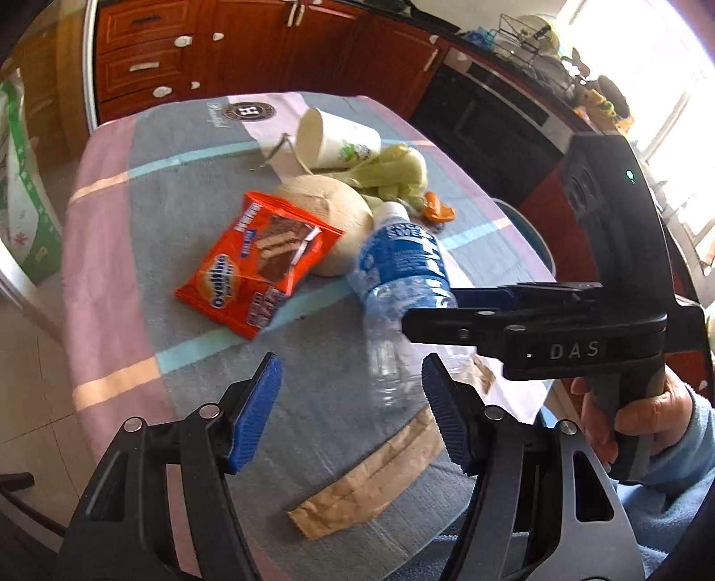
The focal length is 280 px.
(1) Let me check the distance from point x=321, y=71 to point x=273, y=451. (in cm)
Solution: 154.2 cm or so.
(2) round tan husk visible? Reply YES or NO.
Solution: YES
(3) Tell me if point x=318, y=282 is beyond 30 cm from the camera. Reply YES or NO.
Solution: NO
